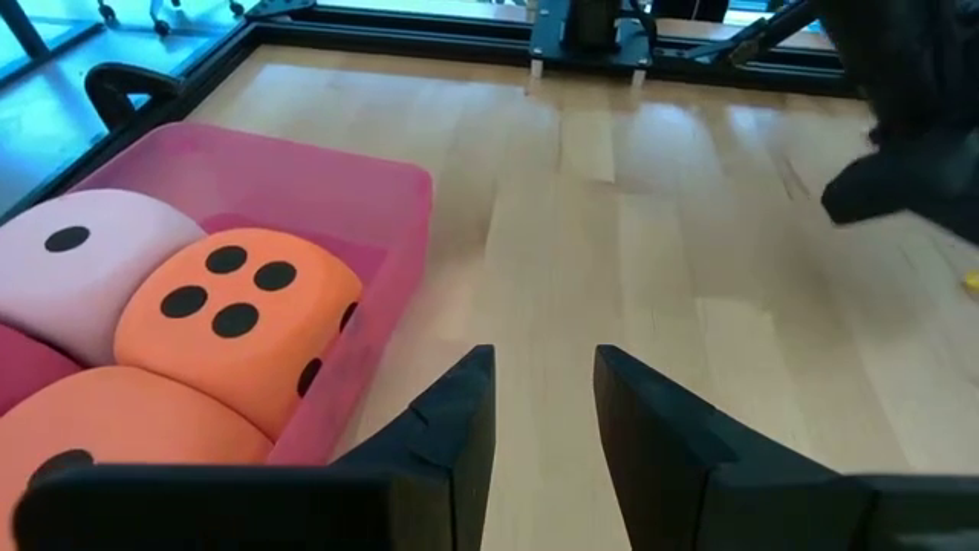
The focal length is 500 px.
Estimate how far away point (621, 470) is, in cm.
8.8
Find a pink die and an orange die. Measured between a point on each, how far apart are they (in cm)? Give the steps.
Pink die: pixel (69, 268), depth ≈ 21.1 cm
Orange die: pixel (237, 312), depth ≈ 20.4 cm
Offset in the image plane ≈ 7.9 cm
Depth offset = 21.1 - 20.4 = 0.7 cm
Total distance = √(offset in the image plane² + depth offset²) = √(7.9² + 0.7²) = 7.9 cm
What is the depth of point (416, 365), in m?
0.295
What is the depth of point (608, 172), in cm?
44.2
